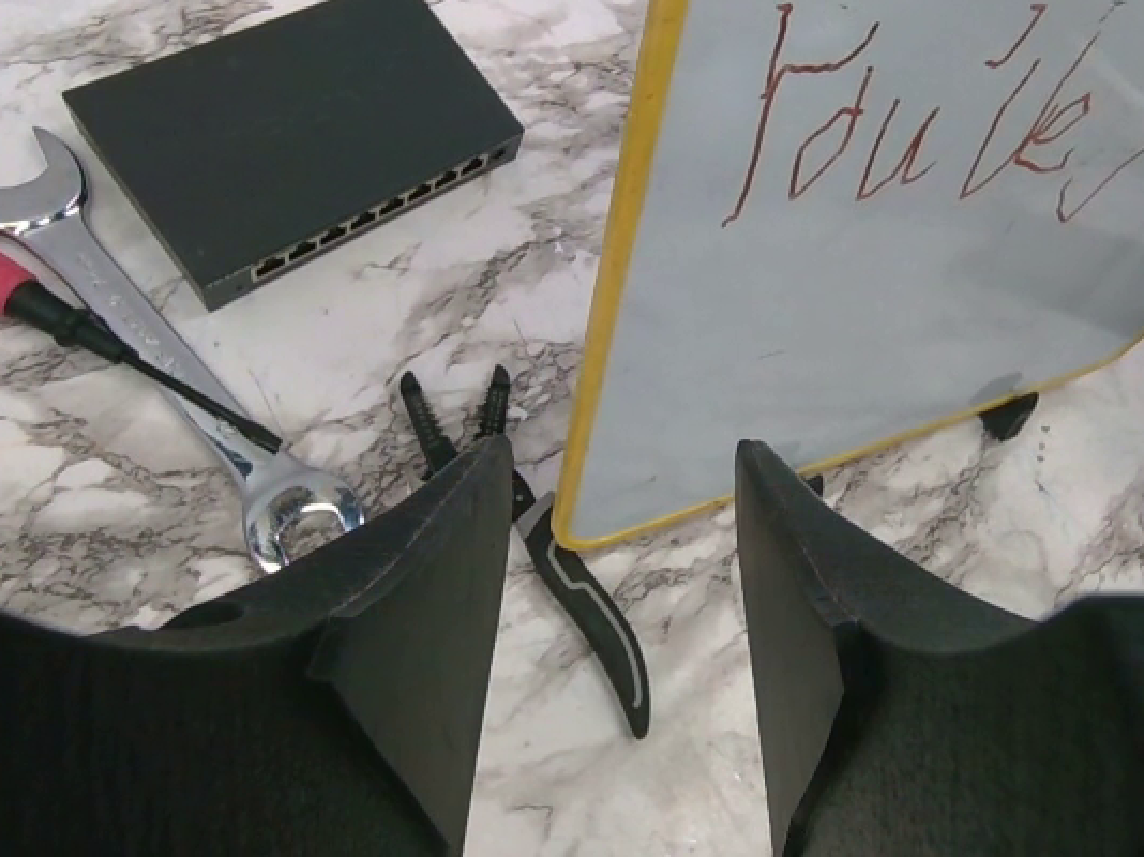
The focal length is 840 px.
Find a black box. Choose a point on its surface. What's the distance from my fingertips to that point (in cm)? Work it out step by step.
Where the fingertips would meet: at (622, 459), depth ≈ 14.9 cm
Black box: at (271, 140), depth ≈ 35.2 cm
Ahead = object depth − fingertip depth = 35.2 − 14.9 = 20.3 cm
Right of the fingertips ≈ -15.8 cm
Down from the fingertips ≈ -10.9 cm
Distance = √(ahead² + right² + down²) = √(20.3² + (-15.8)² + (-10.9)²) = 27.9 cm
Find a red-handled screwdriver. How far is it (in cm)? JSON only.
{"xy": [3, 290], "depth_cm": 30.3}
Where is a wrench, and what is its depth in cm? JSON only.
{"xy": [41, 215], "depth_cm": 32.6}
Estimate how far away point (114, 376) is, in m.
0.321
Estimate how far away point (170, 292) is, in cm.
33.9
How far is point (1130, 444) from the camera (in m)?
0.487
